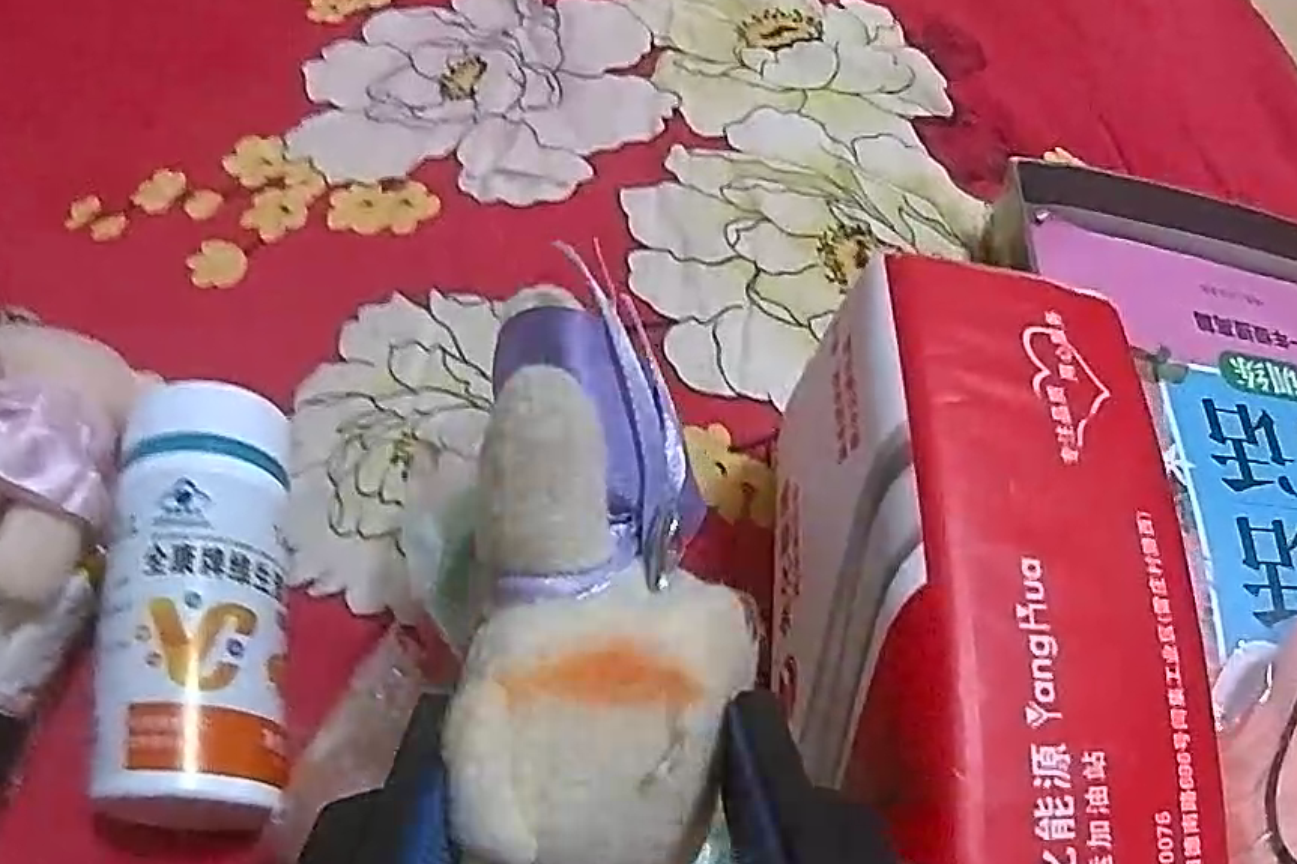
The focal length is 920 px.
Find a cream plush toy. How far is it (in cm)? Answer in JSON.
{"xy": [606, 661], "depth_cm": 11.4}
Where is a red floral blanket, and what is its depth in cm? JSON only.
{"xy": [272, 98], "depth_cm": 35.4}
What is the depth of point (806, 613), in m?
0.20
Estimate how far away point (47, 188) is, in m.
0.32
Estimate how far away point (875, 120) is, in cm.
35.4
